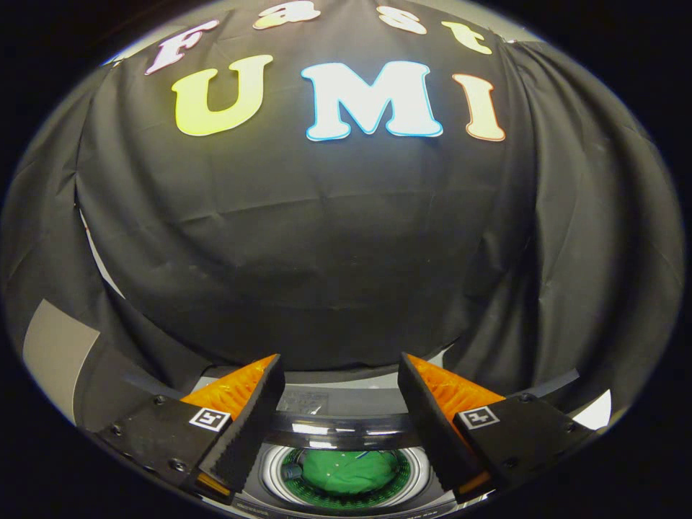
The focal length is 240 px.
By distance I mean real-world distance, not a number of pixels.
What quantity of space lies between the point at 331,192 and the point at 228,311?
58.5cm

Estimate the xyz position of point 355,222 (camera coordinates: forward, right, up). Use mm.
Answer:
(641, 27, 117)

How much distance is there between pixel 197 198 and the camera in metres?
0.571

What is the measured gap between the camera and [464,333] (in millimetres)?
970

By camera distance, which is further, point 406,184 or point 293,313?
point 293,313

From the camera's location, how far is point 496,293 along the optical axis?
0.830 m

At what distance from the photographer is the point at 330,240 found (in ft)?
2.169

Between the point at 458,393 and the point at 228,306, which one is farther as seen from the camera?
the point at 228,306

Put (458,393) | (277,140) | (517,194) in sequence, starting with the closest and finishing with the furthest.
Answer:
(458,393), (277,140), (517,194)

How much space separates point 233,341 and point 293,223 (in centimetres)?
61.3

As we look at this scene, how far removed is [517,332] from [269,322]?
929 millimetres

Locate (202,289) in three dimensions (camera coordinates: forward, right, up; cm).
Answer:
(70.6, -49.6, -11.4)

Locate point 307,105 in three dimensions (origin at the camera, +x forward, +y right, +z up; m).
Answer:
(0.490, -0.100, 0.468)

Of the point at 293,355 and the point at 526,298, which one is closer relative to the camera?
the point at 526,298

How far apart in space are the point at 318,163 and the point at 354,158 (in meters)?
0.092

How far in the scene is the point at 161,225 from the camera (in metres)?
0.582

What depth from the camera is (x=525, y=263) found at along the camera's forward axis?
0.657m

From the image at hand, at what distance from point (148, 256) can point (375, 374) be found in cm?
109.4

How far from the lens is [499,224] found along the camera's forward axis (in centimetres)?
69.8

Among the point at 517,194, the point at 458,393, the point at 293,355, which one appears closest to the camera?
the point at 458,393

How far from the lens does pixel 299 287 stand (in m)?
0.729

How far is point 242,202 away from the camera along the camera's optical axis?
59.7 centimetres

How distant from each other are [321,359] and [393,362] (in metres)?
0.339
